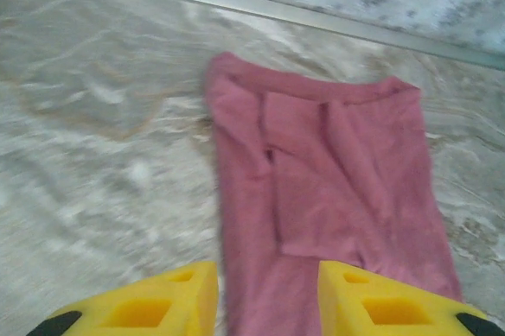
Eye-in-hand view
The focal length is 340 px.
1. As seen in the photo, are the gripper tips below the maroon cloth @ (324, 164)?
yes
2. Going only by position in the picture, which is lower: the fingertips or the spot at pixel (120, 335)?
the spot at pixel (120, 335)
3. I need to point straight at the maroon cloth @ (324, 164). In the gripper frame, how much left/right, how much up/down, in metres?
0.051 metres to the right and 0.068 metres down
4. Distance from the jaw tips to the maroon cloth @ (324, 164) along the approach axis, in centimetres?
20.0 centimetres
